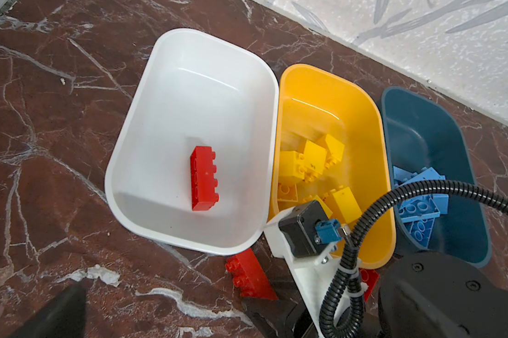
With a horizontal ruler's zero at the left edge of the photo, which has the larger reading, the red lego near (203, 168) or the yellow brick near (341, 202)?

the yellow brick

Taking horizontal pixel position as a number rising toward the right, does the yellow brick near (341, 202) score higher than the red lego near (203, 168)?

yes

